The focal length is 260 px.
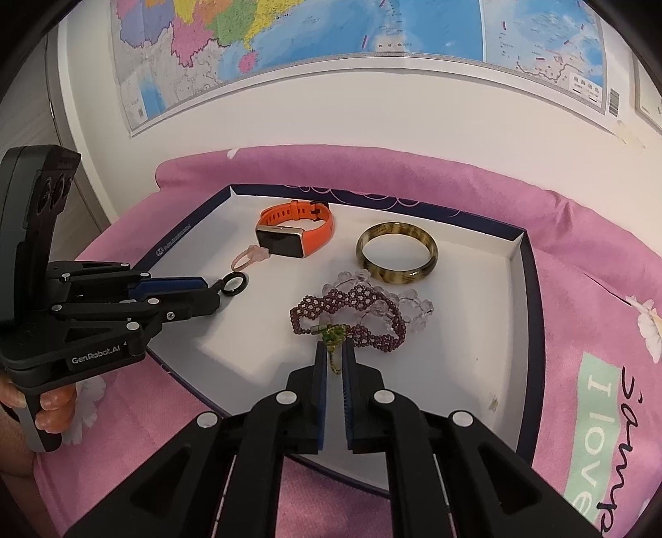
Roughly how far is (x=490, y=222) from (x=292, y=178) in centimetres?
24.0

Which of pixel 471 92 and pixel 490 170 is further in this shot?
pixel 490 170

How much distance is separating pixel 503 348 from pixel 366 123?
253 millimetres

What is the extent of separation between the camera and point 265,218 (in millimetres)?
217

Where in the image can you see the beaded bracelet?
(350, 315)

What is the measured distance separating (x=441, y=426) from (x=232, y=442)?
0.07 meters

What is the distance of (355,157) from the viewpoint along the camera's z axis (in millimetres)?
255

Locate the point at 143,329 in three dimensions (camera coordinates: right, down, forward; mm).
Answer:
(-95, 21, 100)

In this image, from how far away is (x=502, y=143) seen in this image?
0.18m

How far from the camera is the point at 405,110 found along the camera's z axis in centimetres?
20.6

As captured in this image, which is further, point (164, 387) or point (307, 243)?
point (307, 243)

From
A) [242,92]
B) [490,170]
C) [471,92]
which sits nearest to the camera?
[471,92]

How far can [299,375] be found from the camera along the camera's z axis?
0.314 feet

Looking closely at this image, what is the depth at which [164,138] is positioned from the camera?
39.6 centimetres

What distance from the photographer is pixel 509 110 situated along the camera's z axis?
150 millimetres

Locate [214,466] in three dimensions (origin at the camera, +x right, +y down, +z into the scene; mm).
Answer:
(-33, 50, 52)

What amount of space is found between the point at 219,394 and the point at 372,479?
97 millimetres

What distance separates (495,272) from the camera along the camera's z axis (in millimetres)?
165
